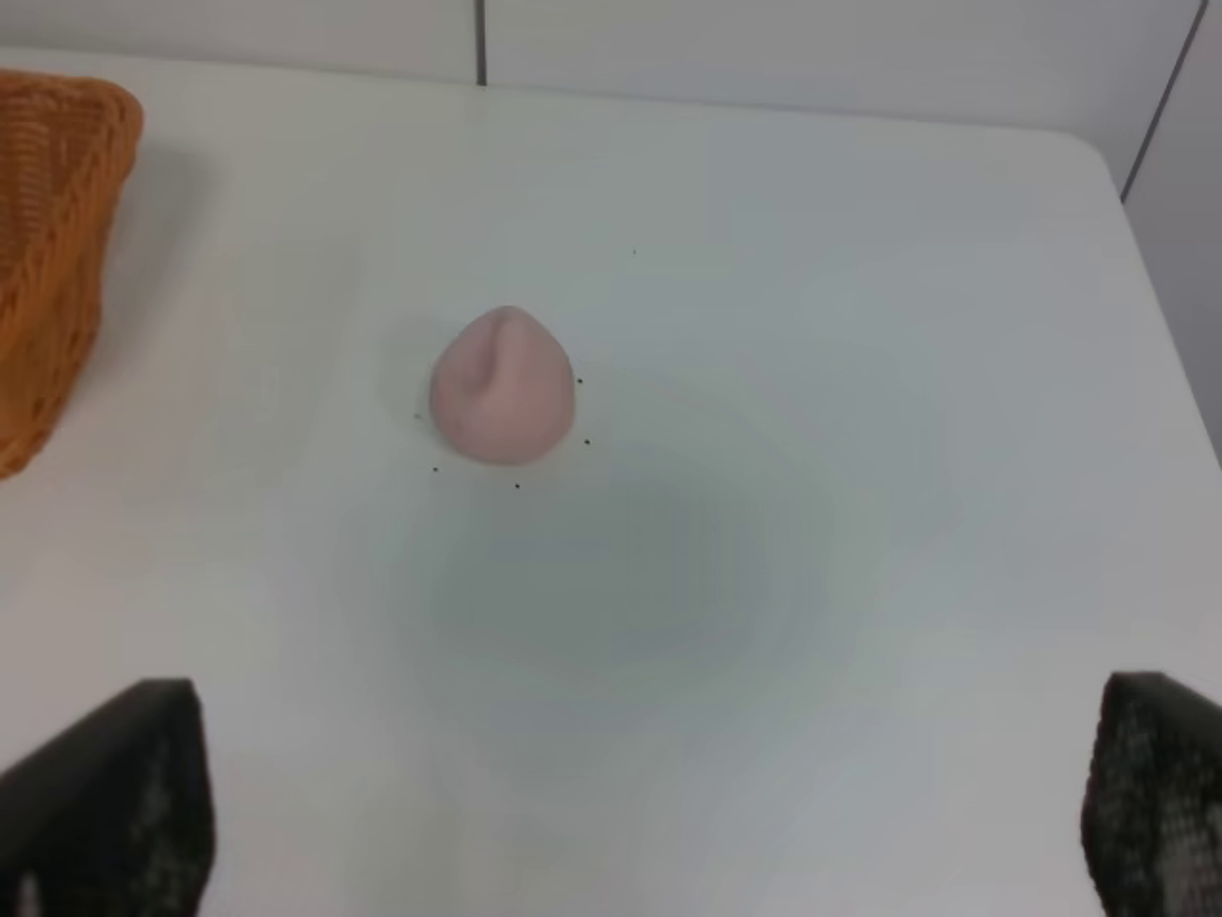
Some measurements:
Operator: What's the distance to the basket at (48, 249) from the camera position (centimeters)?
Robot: 45.0 centimeters from the camera.
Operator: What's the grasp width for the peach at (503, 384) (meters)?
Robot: It's about 0.064 meters across.
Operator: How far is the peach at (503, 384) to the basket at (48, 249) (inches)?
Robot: Just about 7.1 inches.
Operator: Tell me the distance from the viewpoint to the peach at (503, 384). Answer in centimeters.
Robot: Its depth is about 47.9 centimeters.
